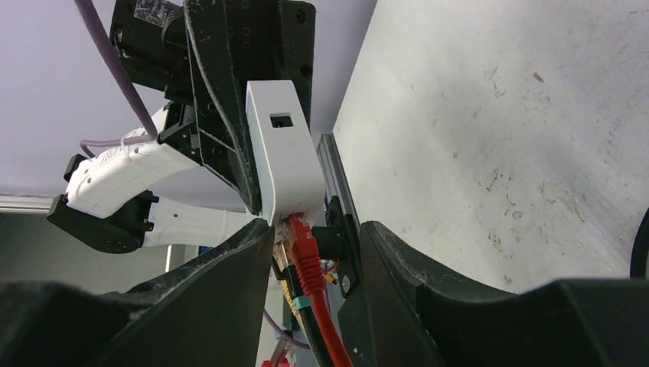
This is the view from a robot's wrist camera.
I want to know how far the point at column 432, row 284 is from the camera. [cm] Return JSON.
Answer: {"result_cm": 7.4}
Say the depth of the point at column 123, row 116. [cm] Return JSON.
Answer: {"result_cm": 68.8}
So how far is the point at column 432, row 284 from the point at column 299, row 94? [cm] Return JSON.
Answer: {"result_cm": 15.1}
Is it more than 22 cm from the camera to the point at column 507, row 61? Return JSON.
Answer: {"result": true}
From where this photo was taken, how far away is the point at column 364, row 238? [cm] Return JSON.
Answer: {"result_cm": 13.8}
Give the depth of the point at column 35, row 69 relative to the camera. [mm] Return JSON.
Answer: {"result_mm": 601}
